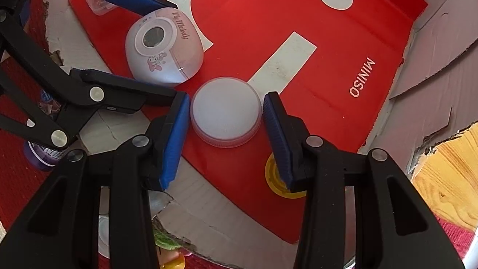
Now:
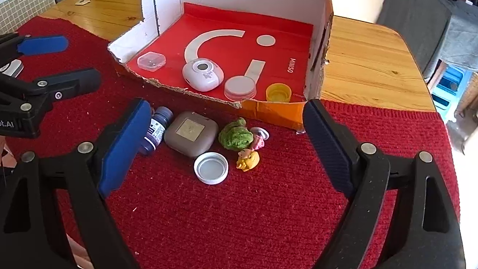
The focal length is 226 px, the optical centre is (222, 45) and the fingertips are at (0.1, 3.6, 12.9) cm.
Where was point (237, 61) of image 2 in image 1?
[262, 26]
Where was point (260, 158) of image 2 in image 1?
[188, 265]
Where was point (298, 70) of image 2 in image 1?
[369, 94]
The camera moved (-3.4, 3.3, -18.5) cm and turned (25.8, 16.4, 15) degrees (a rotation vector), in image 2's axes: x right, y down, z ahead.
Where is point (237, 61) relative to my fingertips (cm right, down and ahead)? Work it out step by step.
Match in image 1: (262, 26)
Lens distortion: small
With the camera's turn undone = (262, 26) rotated by (-25.8, -16.4, -15) degrees = (204, 129)
Parallax in y = 129 - 61 = 68 px
Pixels from centre = 129 - 45 = 84 px
Depth = (focal length · move down - pixels from centre · move ahead) / parallax = (226 · 3.3 - 84 · (-18.5)) / 68 = (745.8 - (-1554)) / 68 = 2299.8 / 68 = 33.8 cm
Right of the camera = (x - centre x) · depth / focal length = (237 - 222) · 33.8 / 226 = 2.2 cm
Down from the camera = (y - centre y) · depth / focal length = (61 - 45) · 33.8 / 226 = 2.4 cm
Offset = (right, down, depth) - fingertips = (2.2, 2.4, 33.8) - (0.1, 3.6, 12.9) = (2.1, -1.2, 20.9) cm
Between the fingers? no
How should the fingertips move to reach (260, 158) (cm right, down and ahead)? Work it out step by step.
Match in image 1: (188, 265)
Lens distortion: too large to triangulate
Depth by eye ≈ 20.8 cm
Right of the camera ≈ 3.9 cm
Down from the camera ≈ 11.5 cm
Offset = (right, down, depth) - fingertips = (3.9, 11.5, 20.8) - (0.1, 3.6, 12.9) = (3.8, 7.9, 7.9) cm
Between the fingers? no
